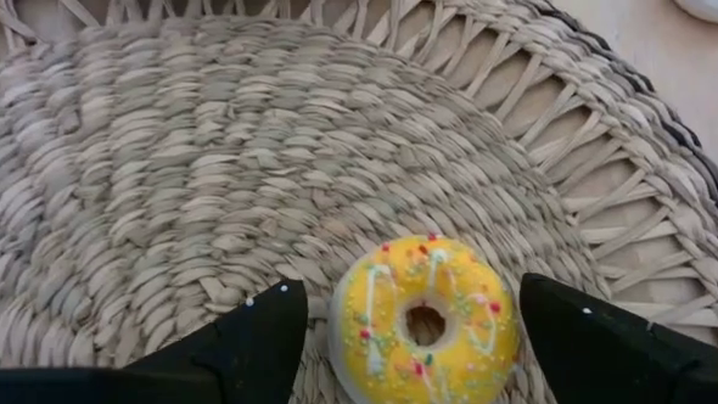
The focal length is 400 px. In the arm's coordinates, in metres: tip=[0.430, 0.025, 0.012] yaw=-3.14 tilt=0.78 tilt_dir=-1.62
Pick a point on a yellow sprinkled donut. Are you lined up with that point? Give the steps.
Yellow sprinkled donut: pixel (422, 387)
Spot straight below the gripper: (416, 290)
Error right in the picture ≈ -0.002 m
Error up in the picture ≈ -0.026 m
Picture right, in the arm's axes = (cos(yaw), sin(yaw)) = (cos(-3.14), sin(-3.14)) = (-1.000, -0.002)
Picture up, in the arm's axes = (-sin(yaw), cos(yaw)) = (0.002, -1.000)
Move = error right × picture right + error up × picture up = -0.002 × (-1.000, -0.002) + (-0.026) × (0.002, -1.000) = (0.002, 0.026) m
Goal = tip + move = (0.430, 0.025) + (0.002, 0.026) = (0.432, 0.051) m
Length of the move = √(0.002² + 0.026²) = 0.026 m
Lined up (within 0.02 m)? 0.026 ≥ 0.02, so no
